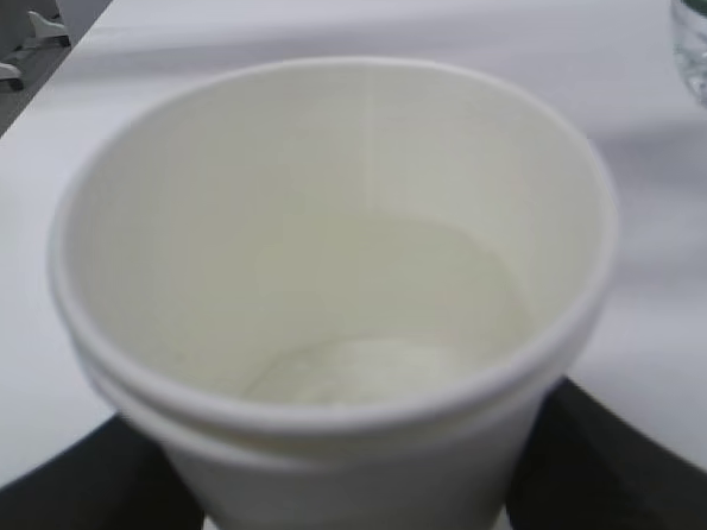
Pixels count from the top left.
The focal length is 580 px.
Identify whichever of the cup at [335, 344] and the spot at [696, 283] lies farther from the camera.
spot at [696, 283]
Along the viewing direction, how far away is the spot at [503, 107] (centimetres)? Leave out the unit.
9.4
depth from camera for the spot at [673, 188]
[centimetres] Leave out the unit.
26.4
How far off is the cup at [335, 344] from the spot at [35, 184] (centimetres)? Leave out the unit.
24.4
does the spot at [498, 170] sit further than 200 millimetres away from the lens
No
